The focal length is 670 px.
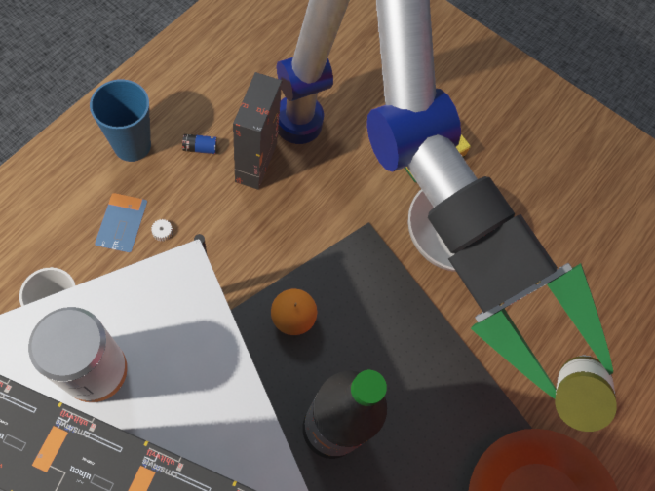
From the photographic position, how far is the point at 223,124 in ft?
3.423

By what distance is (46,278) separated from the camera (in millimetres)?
838

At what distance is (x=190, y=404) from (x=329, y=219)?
1.336ft

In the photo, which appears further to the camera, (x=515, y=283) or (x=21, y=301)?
(x=21, y=301)

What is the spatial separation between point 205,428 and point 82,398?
0.124 metres

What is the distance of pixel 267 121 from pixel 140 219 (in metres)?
0.246

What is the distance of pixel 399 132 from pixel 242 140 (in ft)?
1.212

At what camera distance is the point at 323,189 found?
1.019 m

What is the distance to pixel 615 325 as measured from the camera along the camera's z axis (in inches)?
38.85

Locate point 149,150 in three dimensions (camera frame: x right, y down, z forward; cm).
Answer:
(-27.2, -14.5, 101.0)

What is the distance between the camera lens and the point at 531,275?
55.5cm

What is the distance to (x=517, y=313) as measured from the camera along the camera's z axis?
0.977 m

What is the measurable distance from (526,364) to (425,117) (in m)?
0.226

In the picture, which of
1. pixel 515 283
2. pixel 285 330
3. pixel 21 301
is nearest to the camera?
pixel 515 283

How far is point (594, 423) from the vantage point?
1.699ft

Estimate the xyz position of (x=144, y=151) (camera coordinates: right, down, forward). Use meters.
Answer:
(-0.274, -0.141, 0.991)

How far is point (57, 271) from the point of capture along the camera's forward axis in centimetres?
82.5

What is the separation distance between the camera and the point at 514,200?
41.26 inches

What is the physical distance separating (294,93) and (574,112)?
495 millimetres

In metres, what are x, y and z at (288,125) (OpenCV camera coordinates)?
(-0.059, -0.183, 1.015)

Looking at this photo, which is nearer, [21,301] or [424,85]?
[424,85]

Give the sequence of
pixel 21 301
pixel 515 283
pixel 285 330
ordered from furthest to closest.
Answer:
pixel 285 330 > pixel 21 301 > pixel 515 283
